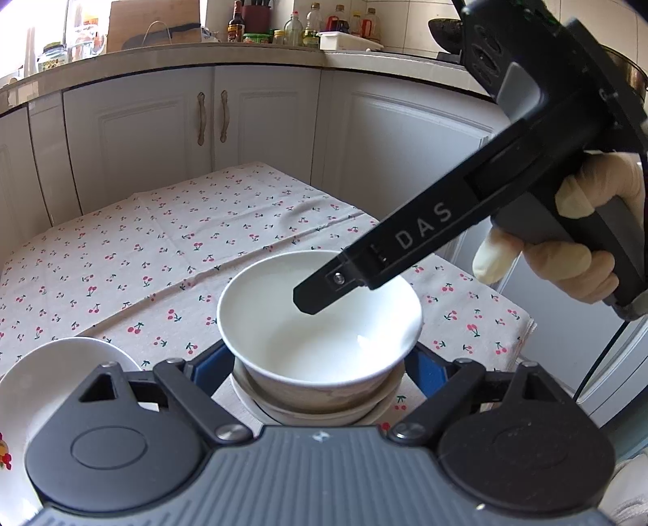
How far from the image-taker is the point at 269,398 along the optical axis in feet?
0.405

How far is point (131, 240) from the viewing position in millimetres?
367

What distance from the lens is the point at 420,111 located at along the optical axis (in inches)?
26.76

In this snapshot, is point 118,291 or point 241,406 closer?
point 241,406

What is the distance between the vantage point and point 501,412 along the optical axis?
0.060 m

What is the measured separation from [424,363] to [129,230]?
436 millimetres

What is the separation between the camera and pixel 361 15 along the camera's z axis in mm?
971

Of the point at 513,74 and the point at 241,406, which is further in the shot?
the point at 241,406

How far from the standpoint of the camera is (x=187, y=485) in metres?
0.042

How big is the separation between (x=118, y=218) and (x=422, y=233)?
1.613 feet

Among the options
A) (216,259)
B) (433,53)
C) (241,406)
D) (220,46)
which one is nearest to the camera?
(241,406)

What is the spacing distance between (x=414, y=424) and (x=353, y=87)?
936 mm

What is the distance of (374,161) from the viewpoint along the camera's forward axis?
85.4 cm

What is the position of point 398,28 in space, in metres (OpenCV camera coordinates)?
(0.349, -1.096, 0.990)

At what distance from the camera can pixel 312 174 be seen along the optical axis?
1.066 meters

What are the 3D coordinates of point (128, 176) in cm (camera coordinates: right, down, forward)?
(-47.2, -23.6, 60.6)

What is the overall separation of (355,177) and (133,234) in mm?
718

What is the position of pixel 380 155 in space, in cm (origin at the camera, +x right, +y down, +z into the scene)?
(17.5, -34.4, 83.1)

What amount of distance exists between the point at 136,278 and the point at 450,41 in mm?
979

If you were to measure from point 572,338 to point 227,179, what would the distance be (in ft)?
2.991

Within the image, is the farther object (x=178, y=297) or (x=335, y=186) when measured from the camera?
(x=335, y=186)

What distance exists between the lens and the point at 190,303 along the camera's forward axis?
0.943 ft

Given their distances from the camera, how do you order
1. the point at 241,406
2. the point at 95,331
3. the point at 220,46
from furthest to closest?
the point at 220,46, the point at 95,331, the point at 241,406
